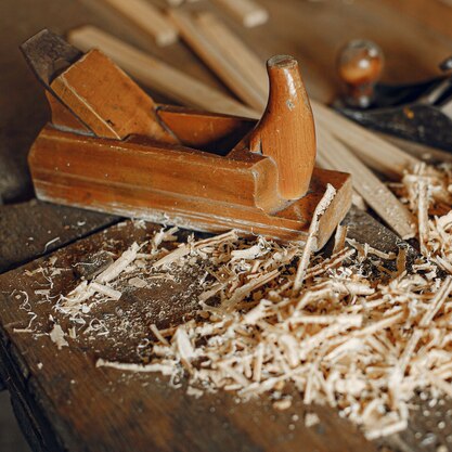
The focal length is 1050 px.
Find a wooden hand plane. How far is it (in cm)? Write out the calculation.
Pixel: (178, 151)
Edge pixels: (51, 121), (350, 196)
Size in the image = sqrt((350 - 51)**2 + (196 - 121)**2) = 308 px
Real size ~ 21.9 cm
Distance = focal length * real size / size in the image = 1050 * 21.9 / 308 = 74.7 cm
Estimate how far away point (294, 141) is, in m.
0.711
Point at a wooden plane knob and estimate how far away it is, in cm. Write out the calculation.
Pixel: (287, 128)
Edge pixels: (281, 55), (293, 198)
Size in the image = sqrt((293 - 281)**2 + (198 - 55)**2) = 144 px
Real size ~ 9.7 cm
Distance = focal length * real size / size in the image = 1050 * 9.7 / 144 = 70.7 cm
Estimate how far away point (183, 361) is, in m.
0.660
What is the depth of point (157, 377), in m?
0.657
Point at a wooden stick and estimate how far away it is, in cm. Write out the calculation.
Pixel: (324, 136)
Edge pixels: (175, 12), (413, 229)
Size in the image = sqrt((413 - 175)**2 + (229 - 12)**2) = 322 px
Real size ~ 26.7 cm
Distance = focal length * real size / size in the image = 1050 * 26.7 / 322 = 87.1 cm
